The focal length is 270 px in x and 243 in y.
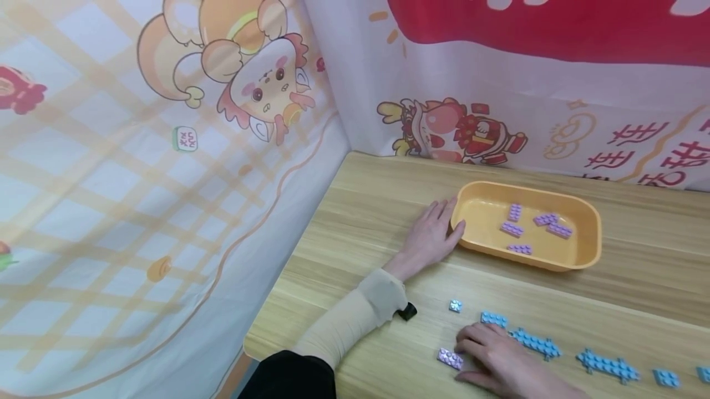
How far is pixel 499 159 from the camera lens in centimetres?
66.0

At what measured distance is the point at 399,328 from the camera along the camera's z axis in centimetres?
49.5

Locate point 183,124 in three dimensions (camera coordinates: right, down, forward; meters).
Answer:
(-0.258, -0.121, 0.388)

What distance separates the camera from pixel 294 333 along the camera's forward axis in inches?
20.45

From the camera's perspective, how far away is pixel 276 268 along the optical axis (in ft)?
2.33

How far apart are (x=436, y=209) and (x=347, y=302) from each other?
0.27m

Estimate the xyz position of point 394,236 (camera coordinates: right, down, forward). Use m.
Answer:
(0.076, 0.093, 0.602)

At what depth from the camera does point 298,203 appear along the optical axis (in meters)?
0.69

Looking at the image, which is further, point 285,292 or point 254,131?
point 285,292

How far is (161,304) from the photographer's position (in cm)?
45.0

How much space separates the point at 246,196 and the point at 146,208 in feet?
0.56

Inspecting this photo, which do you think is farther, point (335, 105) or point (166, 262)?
point (335, 105)

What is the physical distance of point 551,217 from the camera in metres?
0.55

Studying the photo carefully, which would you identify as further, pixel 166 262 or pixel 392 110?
pixel 392 110

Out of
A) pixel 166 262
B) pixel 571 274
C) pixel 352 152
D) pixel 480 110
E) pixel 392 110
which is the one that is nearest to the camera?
pixel 166 262

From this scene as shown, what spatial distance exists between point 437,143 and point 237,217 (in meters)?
0.49

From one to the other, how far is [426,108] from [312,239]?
418 mm

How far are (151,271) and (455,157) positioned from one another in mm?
681

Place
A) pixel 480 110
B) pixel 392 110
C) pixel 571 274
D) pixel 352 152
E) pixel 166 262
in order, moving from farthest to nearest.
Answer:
pixel 352 152 → pixel 392 110 → pixel 480 110 → pixel 571 274 → pixel 166 262

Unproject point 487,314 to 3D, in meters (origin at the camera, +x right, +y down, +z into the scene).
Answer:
(0.226, 0.229, 0.475)

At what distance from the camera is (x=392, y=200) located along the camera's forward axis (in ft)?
2.14

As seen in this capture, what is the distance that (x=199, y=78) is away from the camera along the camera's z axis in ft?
1.23

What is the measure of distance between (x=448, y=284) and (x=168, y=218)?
502 millimetres
